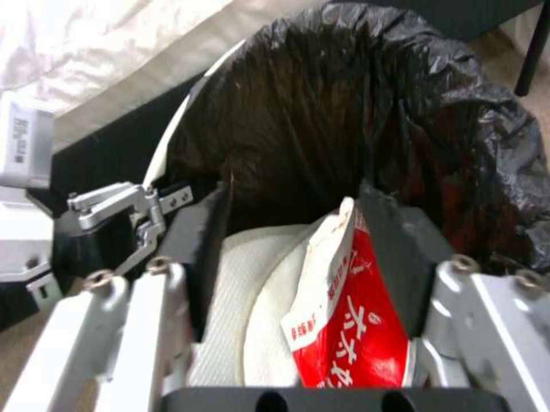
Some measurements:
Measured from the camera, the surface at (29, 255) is 17.2 cm away.
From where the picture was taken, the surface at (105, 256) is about 20.5 cm away.
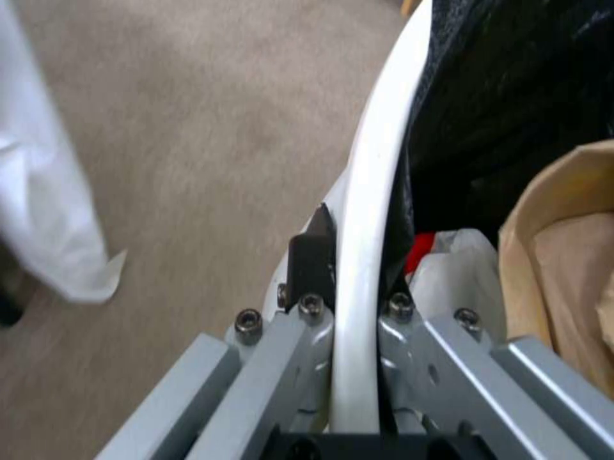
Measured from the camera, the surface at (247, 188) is 55.8 cm away.
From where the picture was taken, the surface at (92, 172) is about 50.2 cm away.
